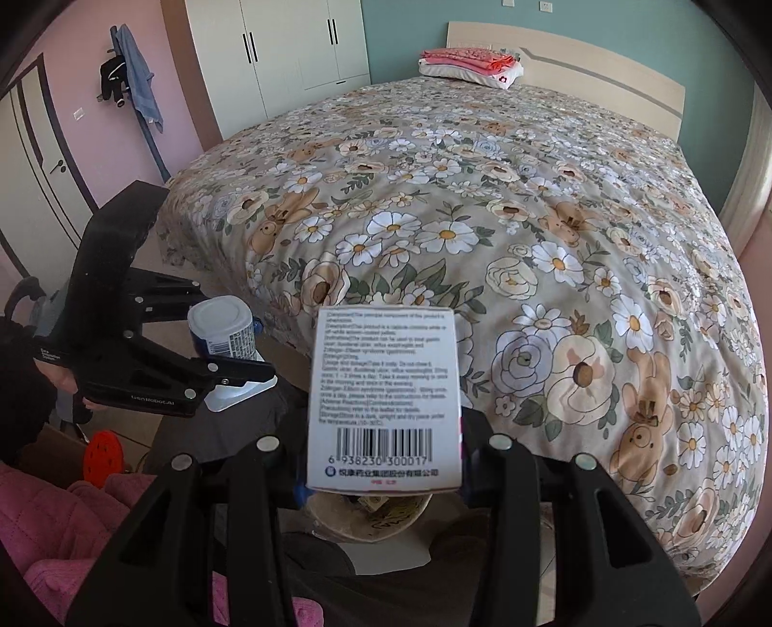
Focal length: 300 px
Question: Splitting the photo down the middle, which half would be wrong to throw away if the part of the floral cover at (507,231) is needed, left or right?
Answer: right

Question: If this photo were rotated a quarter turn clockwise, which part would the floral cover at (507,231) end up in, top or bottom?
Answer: bottom

